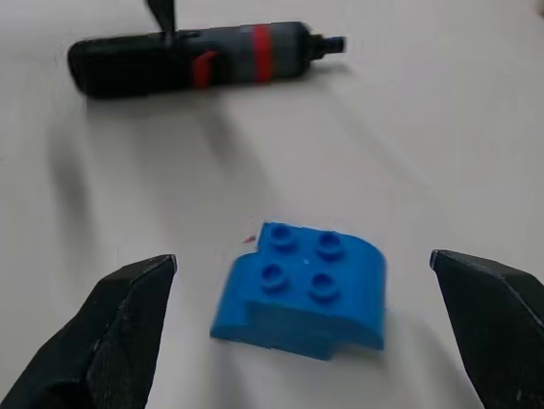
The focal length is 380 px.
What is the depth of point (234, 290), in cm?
14.0
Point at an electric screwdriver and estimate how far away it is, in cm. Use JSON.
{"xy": [203, 60], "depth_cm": 23.0}
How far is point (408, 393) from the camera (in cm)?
12.4
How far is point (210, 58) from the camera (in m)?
0.230
